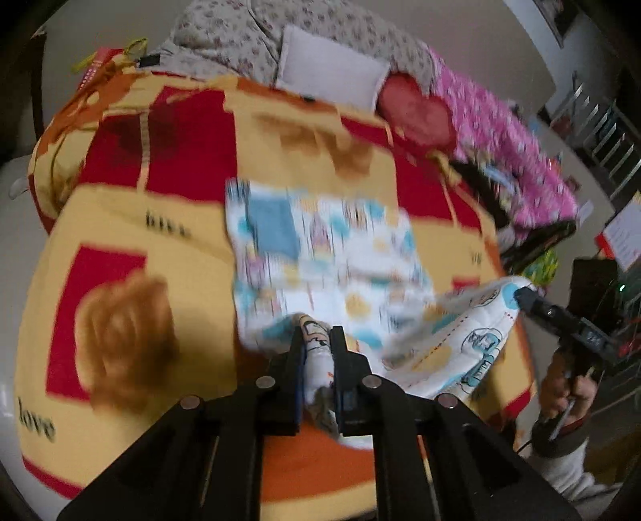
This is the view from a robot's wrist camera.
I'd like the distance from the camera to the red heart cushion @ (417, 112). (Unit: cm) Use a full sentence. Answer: The red heart cushion @ (417, 112) lies at roughly 76.8 centimetres from the camera.
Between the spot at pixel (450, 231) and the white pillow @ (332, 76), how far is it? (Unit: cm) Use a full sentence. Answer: The vector from the white pillow @ (332, 76) to the spot at pixel (450, 231) has a length of 62.6 centimetres.
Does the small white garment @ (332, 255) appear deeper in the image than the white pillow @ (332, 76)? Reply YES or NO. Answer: NO
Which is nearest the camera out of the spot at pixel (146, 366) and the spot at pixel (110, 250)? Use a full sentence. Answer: When the spot at pixel (146, 366) and the spot at pixel (110, 250) are compared by distance to the camera, the closer is the spot at pixel (146, 366).
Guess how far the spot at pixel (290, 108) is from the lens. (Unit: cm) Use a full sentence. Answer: In this image, the depth of the spot at pixel (290, 108) is roughly 40.7 centimetres.
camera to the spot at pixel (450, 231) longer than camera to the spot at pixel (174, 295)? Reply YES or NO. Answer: YES
